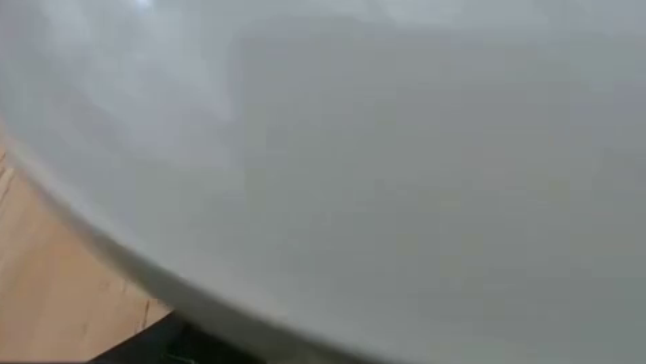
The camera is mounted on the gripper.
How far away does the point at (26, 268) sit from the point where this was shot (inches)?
about 8.1 inches
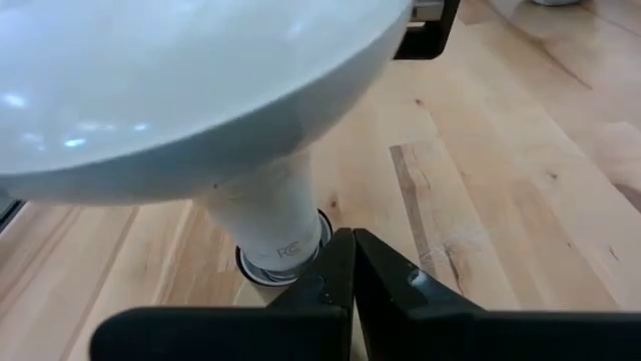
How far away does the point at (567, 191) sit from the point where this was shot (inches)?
about 8.1 inches
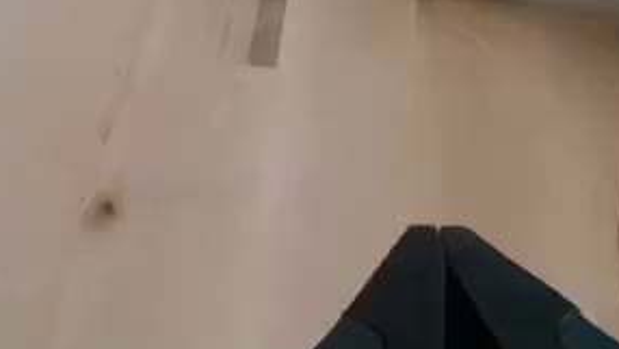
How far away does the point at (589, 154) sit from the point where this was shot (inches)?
about 8.5 inches
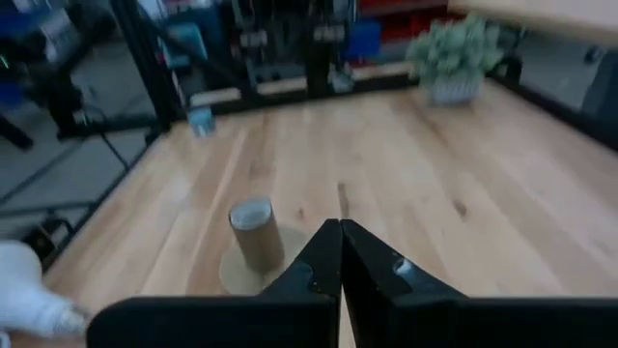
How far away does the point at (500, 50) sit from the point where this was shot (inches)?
about 20.6 inches
